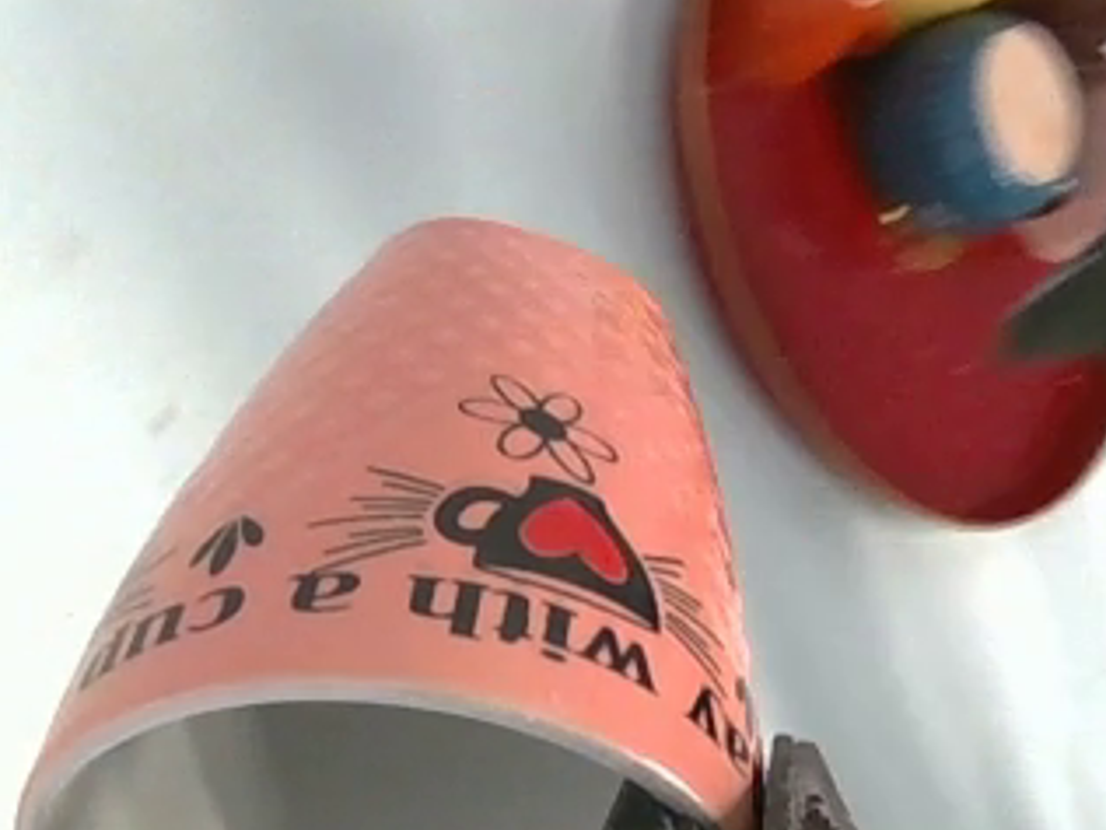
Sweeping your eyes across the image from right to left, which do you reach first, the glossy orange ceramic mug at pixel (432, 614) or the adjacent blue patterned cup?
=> The adjacent blue patterned cup
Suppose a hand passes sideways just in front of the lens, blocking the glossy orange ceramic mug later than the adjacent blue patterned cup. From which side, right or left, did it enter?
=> Right
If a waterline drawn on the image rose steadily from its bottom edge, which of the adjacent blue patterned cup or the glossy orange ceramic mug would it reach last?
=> The adjacent blue patterned cup
